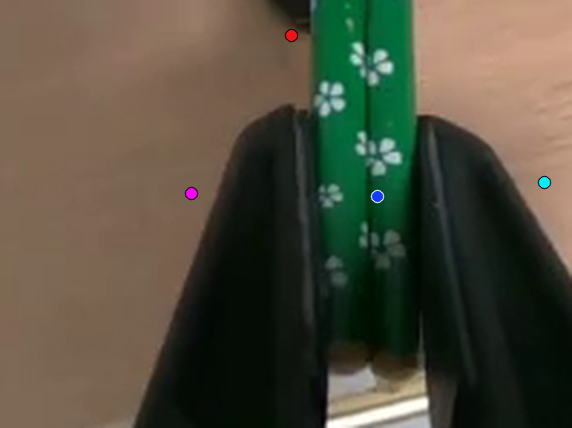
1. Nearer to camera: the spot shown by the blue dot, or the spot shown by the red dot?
spot shown by the blue dot
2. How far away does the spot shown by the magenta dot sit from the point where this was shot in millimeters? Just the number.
191
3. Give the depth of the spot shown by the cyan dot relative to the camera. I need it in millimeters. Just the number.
185
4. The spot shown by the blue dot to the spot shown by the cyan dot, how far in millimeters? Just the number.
76
